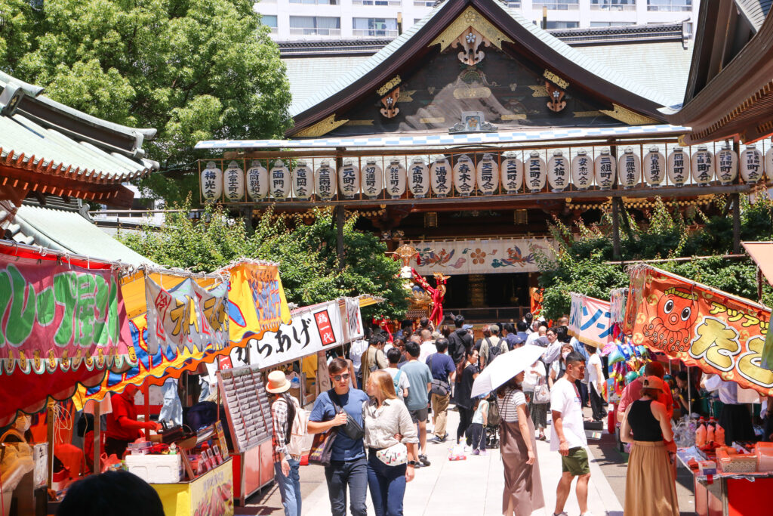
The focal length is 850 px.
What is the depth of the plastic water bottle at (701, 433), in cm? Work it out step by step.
Edges: (701, 421), (701, 447)
Physical size ≈ 24.6 cm
Apparent size = 447 − 421 = 26 px
Depth = focal length × physical size ÷ apparent size = 850 × 24.6 ÷ 26 = 804.2 cm
